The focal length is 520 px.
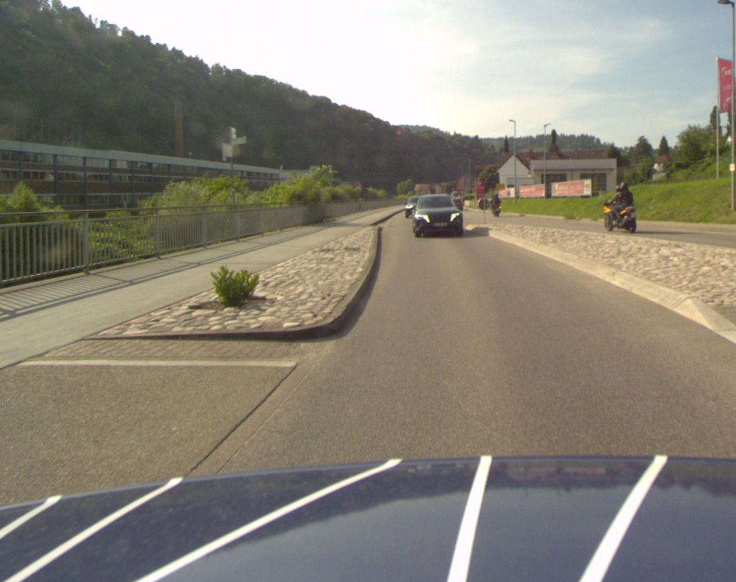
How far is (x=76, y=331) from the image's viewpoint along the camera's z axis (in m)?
7.54

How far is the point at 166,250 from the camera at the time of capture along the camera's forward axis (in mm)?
14106

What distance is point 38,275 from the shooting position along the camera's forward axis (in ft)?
33.5

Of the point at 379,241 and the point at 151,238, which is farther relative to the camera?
the point at 379,241

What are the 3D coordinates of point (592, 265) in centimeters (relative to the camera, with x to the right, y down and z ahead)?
(425, -42, 919)

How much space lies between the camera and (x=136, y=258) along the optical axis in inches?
511

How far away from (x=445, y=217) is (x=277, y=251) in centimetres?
635

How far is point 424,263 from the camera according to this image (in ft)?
42.2

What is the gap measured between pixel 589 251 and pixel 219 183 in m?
78.4

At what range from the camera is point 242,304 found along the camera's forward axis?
7.79 m

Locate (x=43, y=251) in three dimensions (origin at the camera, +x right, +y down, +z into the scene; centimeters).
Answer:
(-523, -79, 1019)

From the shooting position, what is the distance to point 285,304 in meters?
8.29

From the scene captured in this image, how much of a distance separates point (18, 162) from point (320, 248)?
78.4 m

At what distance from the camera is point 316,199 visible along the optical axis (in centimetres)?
2912

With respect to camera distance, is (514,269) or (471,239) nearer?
(514,269)

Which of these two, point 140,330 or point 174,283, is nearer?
point 140,330

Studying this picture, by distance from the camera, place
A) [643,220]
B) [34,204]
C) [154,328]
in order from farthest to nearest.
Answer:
[34,204] > [643,220] > [154,328]

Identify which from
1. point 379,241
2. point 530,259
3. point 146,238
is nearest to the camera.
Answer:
point 530,259

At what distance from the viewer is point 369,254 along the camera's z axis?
1463 centimetres

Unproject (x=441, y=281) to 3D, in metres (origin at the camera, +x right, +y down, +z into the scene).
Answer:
(1.49, -0.17, 10.12)

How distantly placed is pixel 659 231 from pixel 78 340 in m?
16.5

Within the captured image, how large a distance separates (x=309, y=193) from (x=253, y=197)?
48999 millimetres

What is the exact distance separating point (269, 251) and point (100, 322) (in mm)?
8225
